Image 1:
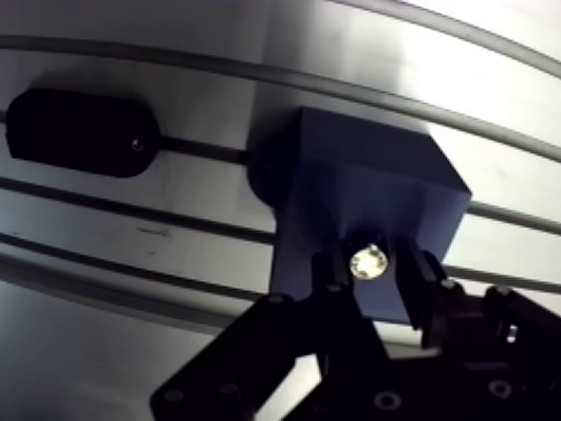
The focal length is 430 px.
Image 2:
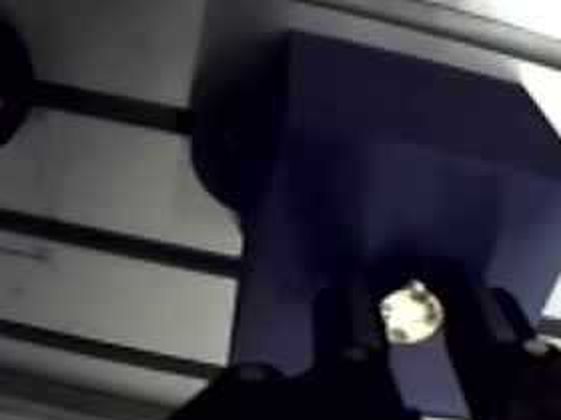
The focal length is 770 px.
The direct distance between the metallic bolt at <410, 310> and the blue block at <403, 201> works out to 0.028 meters.
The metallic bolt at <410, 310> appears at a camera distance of 0.181 meters.
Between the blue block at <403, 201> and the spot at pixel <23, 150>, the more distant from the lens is the spot at pixel <23, 150>.
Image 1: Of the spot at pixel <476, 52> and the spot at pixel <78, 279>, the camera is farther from the spot at pixel <78, 279>.
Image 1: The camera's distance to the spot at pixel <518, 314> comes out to 0.114 meters.
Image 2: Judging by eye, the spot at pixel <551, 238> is 0.176 meters from the camera.
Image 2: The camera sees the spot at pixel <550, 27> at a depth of 0.220 meters.
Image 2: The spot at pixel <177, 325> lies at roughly 0.279 meters from the camera.
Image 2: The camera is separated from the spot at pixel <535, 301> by 0.185 meters.
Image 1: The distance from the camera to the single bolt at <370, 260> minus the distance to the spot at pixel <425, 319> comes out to 0.041 meters.
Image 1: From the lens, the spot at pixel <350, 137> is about 0.195 meters away.
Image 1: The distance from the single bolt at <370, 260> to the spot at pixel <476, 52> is 0.128 meters.
